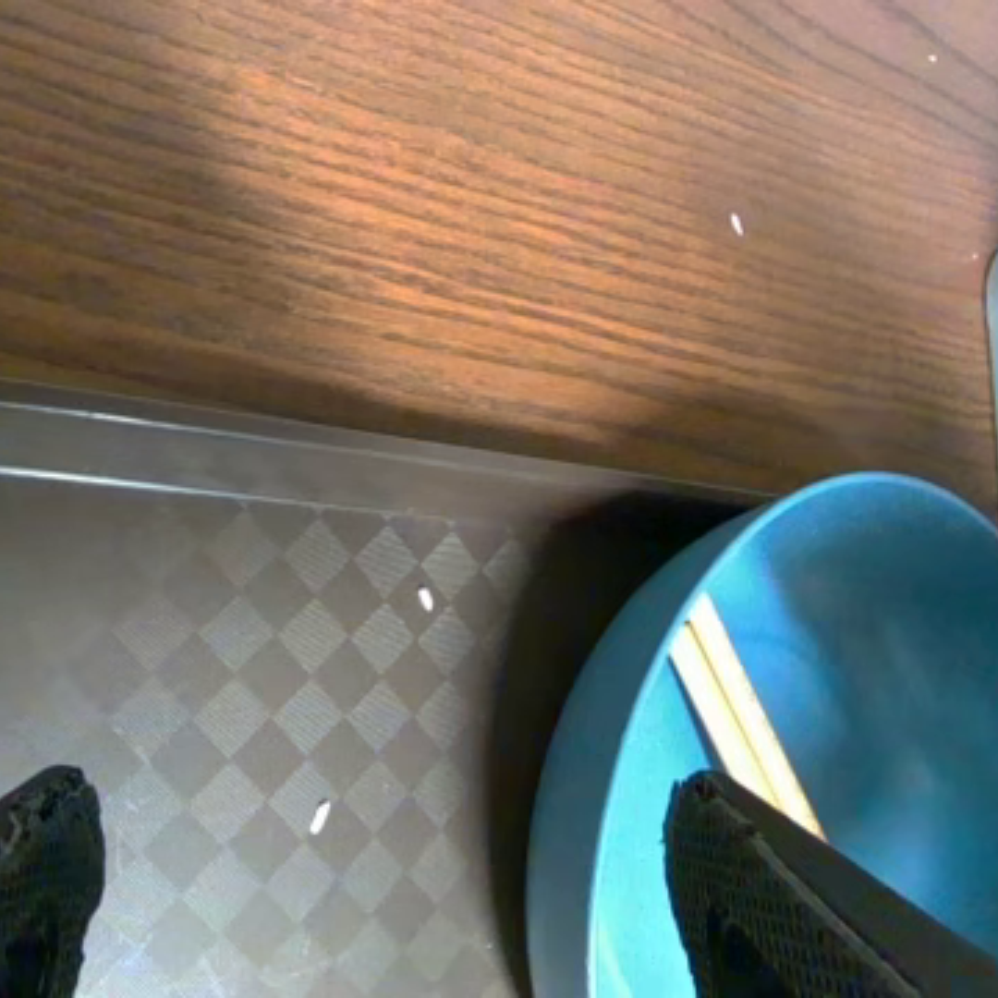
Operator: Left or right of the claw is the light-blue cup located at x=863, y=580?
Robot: right
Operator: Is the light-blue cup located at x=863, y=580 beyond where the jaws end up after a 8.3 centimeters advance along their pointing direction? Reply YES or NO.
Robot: YES
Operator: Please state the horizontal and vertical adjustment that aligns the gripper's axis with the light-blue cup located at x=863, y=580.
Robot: right by 14.3 centimeters and down by 6.5 centimeters
